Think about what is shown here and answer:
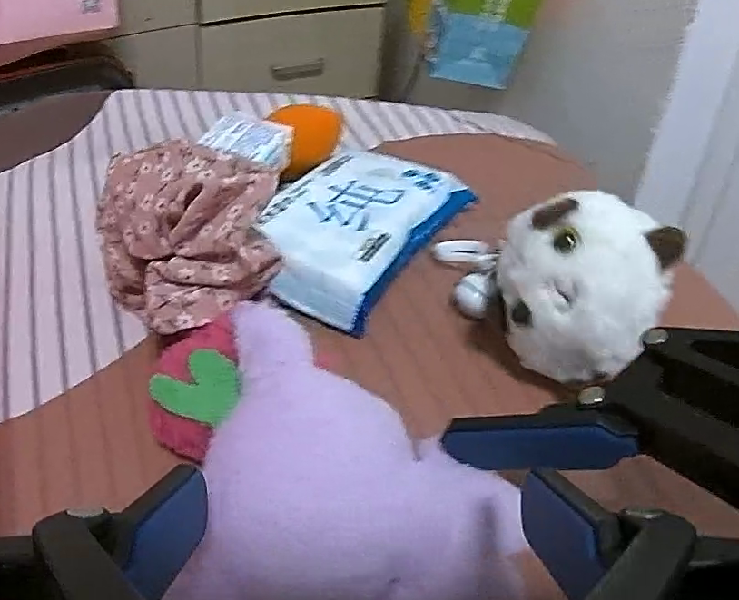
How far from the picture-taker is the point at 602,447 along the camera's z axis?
0.559ft

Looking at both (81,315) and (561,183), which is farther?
(561,183)

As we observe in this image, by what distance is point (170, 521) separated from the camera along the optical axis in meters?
0.123

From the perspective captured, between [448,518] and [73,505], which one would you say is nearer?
[448,518]

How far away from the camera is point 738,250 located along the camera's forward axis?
2.745ft

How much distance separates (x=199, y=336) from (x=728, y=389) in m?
0.162

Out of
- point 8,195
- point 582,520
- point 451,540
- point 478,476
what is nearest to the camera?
point 582,520

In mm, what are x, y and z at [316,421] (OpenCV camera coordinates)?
(-13, 31, 169)

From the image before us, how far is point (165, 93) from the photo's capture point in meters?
0.444

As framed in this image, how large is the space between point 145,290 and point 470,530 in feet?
0.451

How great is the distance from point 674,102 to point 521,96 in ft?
0.836

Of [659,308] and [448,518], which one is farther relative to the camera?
[659,308]

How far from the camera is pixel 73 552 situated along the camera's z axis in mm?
83

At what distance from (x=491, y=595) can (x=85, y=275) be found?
0.223 meters

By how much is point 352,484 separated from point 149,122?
330 millimetres

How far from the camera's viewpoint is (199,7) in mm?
976

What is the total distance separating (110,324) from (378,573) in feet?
0.556

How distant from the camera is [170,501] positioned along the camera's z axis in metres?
0.125

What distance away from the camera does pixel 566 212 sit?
0.777 feet

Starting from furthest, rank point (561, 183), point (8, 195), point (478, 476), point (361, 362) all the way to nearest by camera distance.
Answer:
point (561, 183) > point (8, 195) > point (361, 362) > point (478, 476)

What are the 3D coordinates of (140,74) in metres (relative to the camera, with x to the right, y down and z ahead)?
(-0.363, -0.361, 0.998)

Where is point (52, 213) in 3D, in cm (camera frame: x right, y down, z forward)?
(-16.4, -4.6, 32.3)

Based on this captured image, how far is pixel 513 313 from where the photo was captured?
25.1 cm
